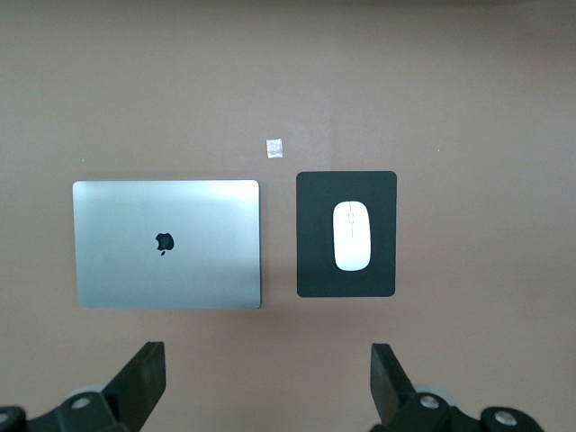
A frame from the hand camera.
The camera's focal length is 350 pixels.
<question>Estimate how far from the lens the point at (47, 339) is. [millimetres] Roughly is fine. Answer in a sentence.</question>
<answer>The point at (47, 339) sits 592 millimeters from the camera.</answer>
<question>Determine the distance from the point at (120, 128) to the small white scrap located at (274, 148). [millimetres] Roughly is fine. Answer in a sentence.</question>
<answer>Measured in 3D, the distance from the point at (120, 128) to the small white scrap located at (274, 148) is 253 millimeters.</answer>
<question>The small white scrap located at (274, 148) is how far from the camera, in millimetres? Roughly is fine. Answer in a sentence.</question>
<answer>Measured from the camera, the small white scrap located at (274, 148) is 561 millimeters away.</answer>
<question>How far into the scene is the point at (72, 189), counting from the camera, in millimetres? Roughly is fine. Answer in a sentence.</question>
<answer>In this image, the depth of the point at (72, 189) is roughly 570 millimeters.</answer>
